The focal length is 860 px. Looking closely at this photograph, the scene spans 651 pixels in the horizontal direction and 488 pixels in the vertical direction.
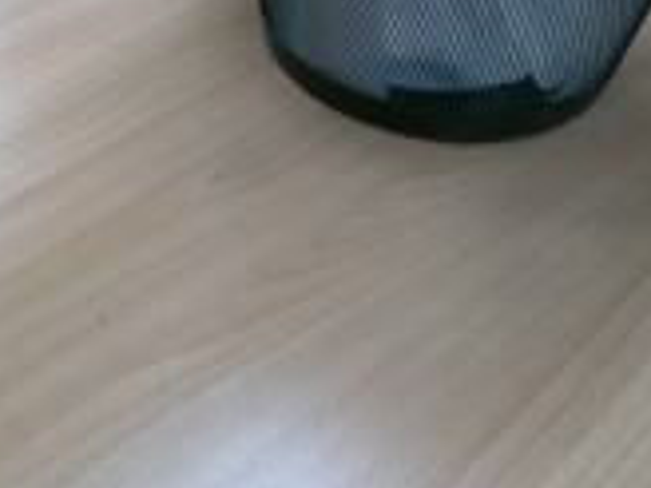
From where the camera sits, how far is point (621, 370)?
1.102ft

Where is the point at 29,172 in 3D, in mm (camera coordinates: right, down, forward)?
(-128, -31, 365)

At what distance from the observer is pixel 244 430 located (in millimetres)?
299

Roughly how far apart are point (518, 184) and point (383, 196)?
64 millimetres

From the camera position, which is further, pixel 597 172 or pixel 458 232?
pixel 597 172

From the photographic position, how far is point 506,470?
302 millimetres

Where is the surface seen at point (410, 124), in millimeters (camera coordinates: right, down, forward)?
(38, -55, 404)

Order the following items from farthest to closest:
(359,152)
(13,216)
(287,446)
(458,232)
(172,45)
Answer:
1. (172,45)
2. (359,152)
3. (458,232)
4. (13,216)
5. (287,446)

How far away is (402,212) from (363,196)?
19 millimetres

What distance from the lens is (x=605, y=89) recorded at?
0.44m

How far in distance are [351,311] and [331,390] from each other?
37 millimetres

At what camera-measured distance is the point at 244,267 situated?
1.133ft

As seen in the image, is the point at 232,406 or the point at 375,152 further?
the point at 375,152

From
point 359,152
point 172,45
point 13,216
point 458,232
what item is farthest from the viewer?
point 172,45

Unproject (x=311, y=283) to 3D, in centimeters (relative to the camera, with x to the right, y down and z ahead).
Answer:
(-0.6, 1.6, 34.5)

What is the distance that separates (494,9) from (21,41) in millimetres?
228

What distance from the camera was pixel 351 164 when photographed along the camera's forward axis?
0.39 meters

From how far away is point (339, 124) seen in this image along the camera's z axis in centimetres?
41.0

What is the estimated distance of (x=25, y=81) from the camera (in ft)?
1.32

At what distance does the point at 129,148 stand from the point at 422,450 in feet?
0.61

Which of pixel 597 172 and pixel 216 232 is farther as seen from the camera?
pixel 597 172

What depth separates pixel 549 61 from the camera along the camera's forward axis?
0.40 m

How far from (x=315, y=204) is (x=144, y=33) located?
0.464ft
